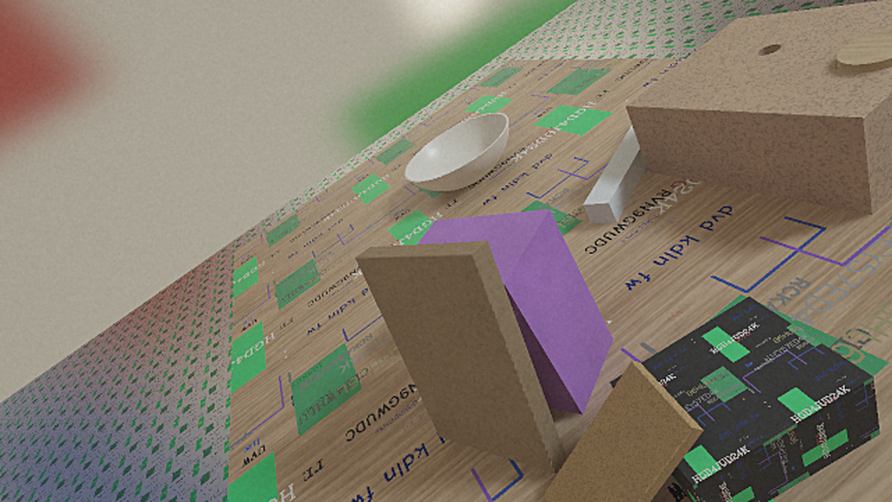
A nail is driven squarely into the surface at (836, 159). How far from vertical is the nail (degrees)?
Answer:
90
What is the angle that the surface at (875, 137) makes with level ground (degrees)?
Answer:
90
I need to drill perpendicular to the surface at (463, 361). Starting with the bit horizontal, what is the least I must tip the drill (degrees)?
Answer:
14
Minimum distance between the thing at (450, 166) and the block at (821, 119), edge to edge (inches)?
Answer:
7.7
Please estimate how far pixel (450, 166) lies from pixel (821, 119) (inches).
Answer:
19.5
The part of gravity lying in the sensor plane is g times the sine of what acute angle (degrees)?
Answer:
62
